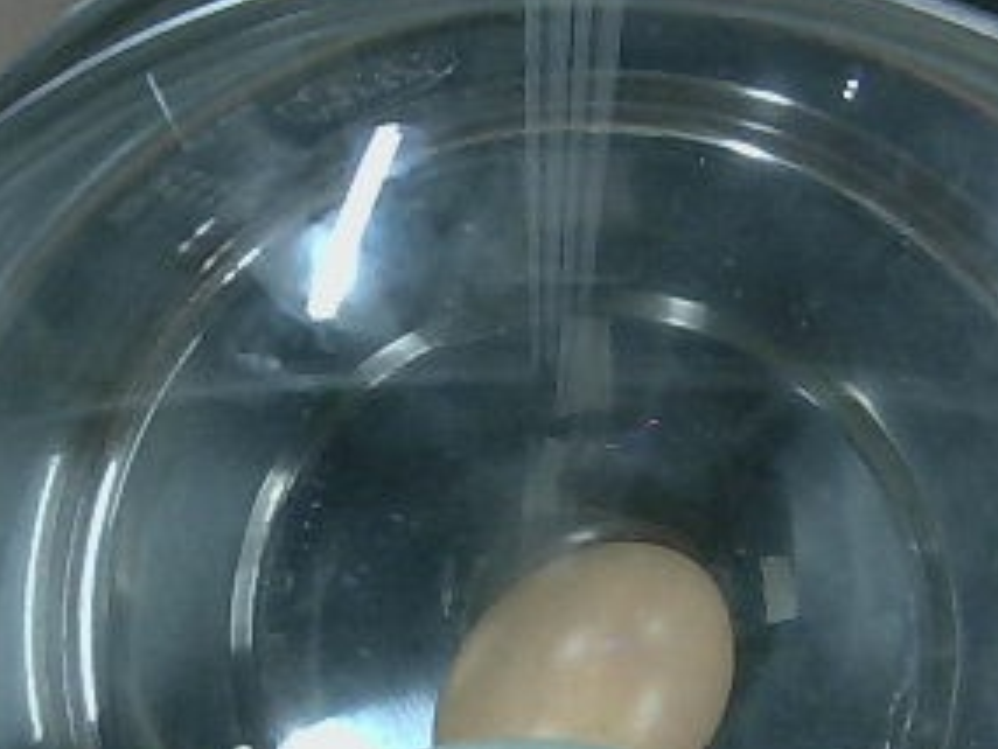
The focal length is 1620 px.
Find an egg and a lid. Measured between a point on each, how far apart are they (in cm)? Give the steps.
Egg: at (604, 649), depth ≈ 29.9 cm
Lid: at (604, 299), depth ≈ 28.1 cm
Difference in the image plane ≈ 6.3 cm
Depth difference = 29.9 − 28.1 = 1.8 cm
Straight-line distance = √(difference in the image plane² + depth difference²) = √(6.3² + 1.8²) = 6.6 cm
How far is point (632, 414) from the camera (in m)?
0.296
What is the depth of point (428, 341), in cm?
28.9
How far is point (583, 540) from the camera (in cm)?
30.8
